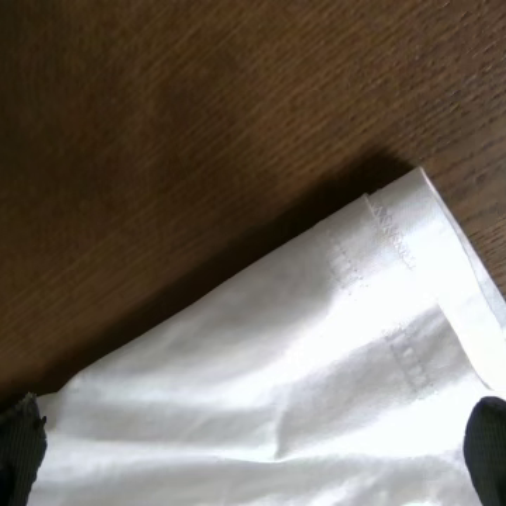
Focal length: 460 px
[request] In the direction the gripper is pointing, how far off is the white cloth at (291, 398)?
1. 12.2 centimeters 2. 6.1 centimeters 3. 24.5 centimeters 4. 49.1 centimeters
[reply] 2
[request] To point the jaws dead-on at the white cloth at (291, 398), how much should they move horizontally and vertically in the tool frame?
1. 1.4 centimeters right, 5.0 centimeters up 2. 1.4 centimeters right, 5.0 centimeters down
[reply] 2
